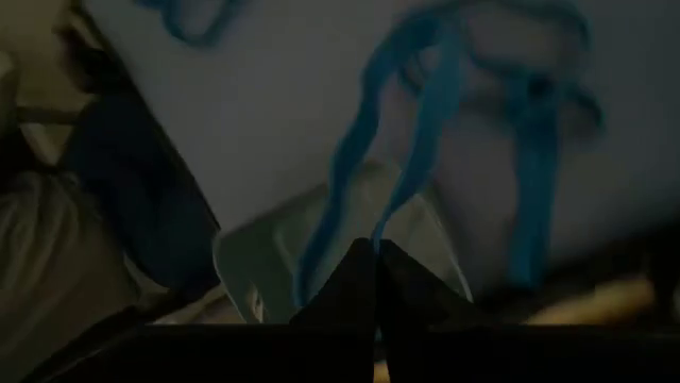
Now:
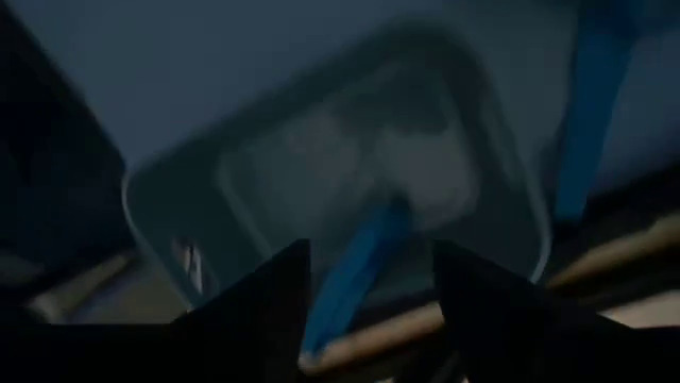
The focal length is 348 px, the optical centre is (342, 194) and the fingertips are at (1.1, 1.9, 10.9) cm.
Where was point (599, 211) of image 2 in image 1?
[548, 279]
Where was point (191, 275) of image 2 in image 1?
[255, 308]
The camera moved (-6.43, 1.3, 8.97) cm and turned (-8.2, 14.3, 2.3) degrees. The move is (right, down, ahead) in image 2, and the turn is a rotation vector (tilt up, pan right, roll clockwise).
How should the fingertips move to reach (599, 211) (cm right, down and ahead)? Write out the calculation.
Match in image 1: (548, 279)
Lens distortion: small
Corrected for the turn = (548, 279) rotated by (8.2, -14.3, -2.3) degrees = (443, 216)
Disparity in x = 443 - 599 = -156 px
Pixels from centre = 443 - 342 = 101 px
Depth = (focal length × move right - pixels from centre × move ahead) / disparity = (348 × (-6.43) - 101 × 8.97) / (-156) = (-2237.64 - 905.97) / (-156) = -3143.61 / (-156) = 20.2 cm
Right of the camera ≈ 15.1 cm
Down from the camera ≈ 1.0 cm
Offset = (right, down, depth) - fingertips = (15.1, 1.0, 20.2) - (1.1, 1.9, 10.9) = (14.0, -0.9, 9.3) cm
Between the fingers? no
